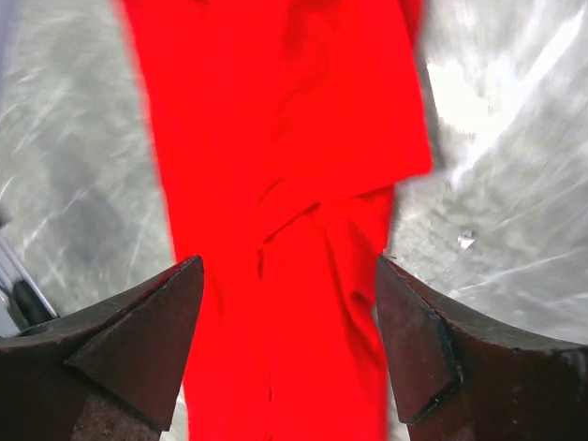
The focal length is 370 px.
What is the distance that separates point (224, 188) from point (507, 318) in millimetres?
215

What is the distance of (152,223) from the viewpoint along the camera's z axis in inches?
14.04

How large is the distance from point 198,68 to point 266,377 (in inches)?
9.74

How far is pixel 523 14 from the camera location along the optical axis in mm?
184

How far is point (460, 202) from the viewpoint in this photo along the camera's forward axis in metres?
0.22

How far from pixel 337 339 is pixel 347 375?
0.091 ft

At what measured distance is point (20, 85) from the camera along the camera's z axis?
0.43 metres

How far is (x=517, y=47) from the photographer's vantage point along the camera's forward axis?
0.19m

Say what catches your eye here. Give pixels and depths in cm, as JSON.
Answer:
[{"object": "wrinkled shirt", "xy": [274, 119], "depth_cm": 24.9}]

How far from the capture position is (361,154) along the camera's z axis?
0.732ft

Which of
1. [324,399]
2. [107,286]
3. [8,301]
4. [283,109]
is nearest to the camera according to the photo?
[283,109]

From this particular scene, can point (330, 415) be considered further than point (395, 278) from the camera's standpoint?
Yes

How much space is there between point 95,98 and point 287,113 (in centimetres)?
23.5

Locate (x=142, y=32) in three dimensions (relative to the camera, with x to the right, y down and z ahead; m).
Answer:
(-0.125, -0.155, 0.303)

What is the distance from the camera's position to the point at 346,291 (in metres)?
0.23

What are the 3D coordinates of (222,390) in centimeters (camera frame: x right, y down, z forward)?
(-6.4, 15.3, 33.1)

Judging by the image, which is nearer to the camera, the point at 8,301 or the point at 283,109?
the point at 283,109

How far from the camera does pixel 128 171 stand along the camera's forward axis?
1.180 feet
